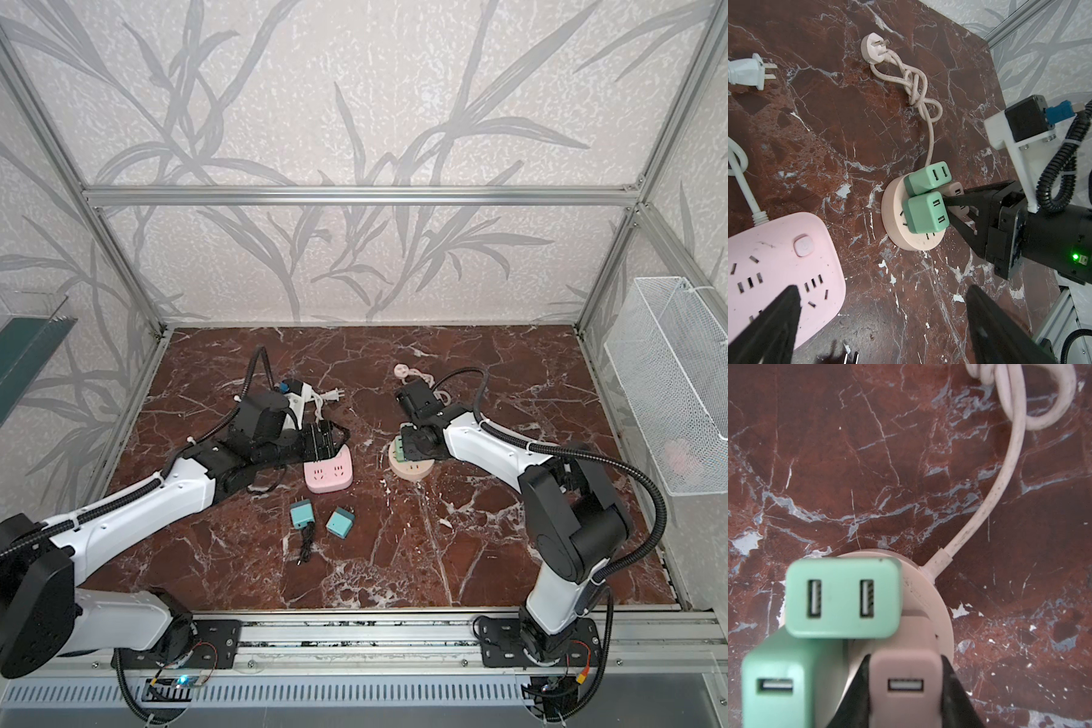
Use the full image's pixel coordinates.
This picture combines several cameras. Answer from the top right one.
Q: How far apart are the jaw tips and the beige plug at (952, 190)? [m]
A: 0.187 m.
Q: remaining gripper advance to the pink square power strip at (771, 267)? [m]
A: 0.060 m.
Q: How far is the pink square power strip at (771, 267) laterally from where the fingertips are? [m]
A: Left by 0.091 m.
